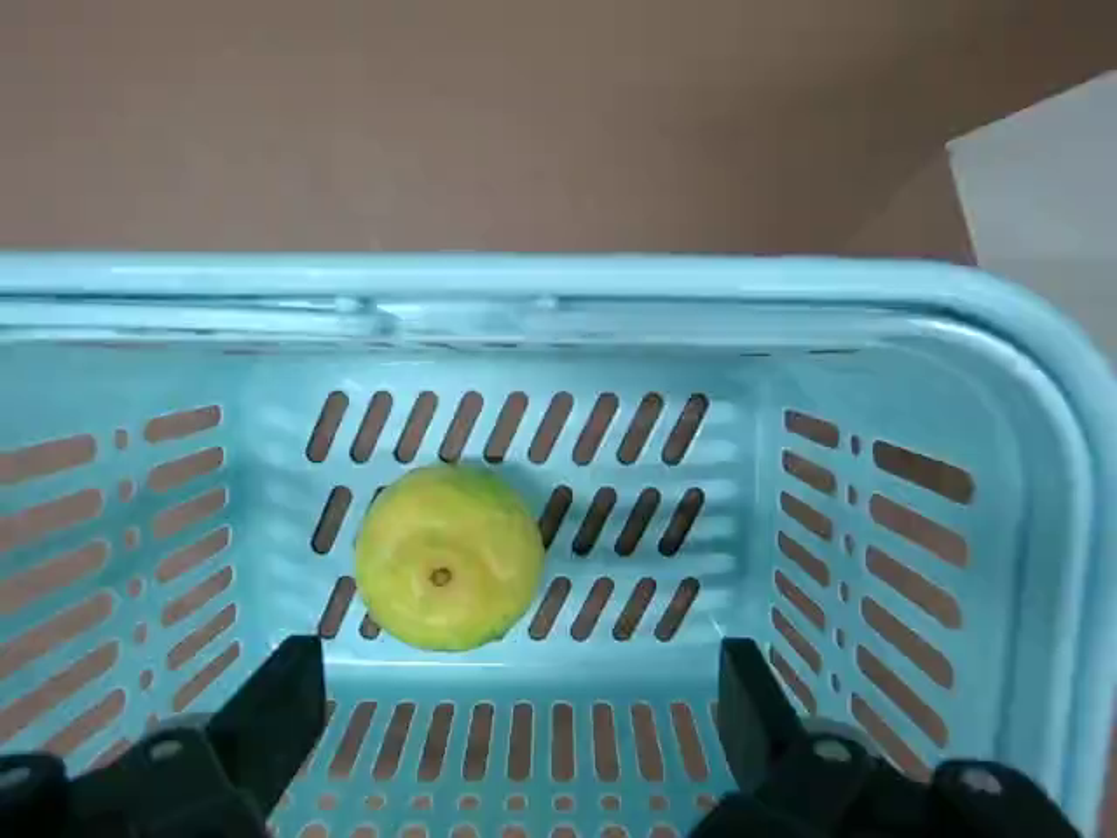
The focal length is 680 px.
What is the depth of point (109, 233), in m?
0.315
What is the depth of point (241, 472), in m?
0.326
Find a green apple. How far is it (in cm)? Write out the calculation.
Position in the image: (449, 556)
Edge pixels: (355, 557), (543, 557)
Size in the image = 543 − 355 = 188 px
Actual size ≈ 7.9 cm
Depth = focal length × actual size / size in the image = 680 × 7.9 / 188 = 28.6 cm
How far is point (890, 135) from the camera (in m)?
0.311
